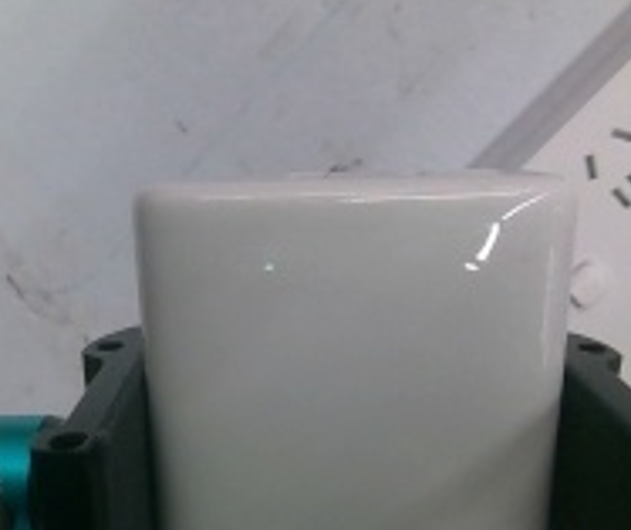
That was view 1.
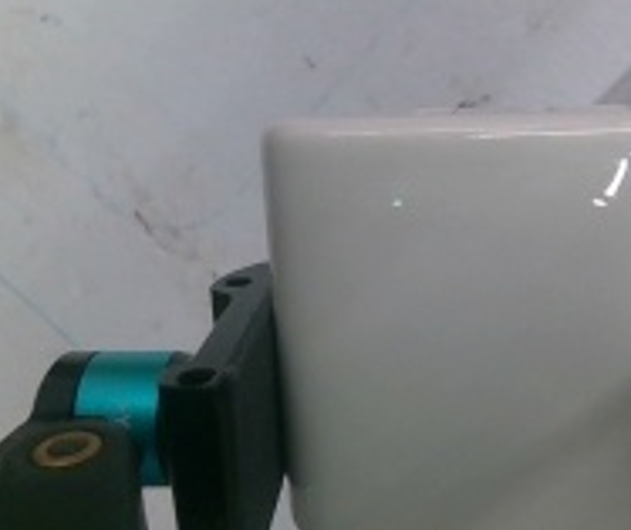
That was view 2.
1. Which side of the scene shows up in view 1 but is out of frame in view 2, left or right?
right
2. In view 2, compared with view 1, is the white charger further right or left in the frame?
right
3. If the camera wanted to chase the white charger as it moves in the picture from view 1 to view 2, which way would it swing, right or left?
right
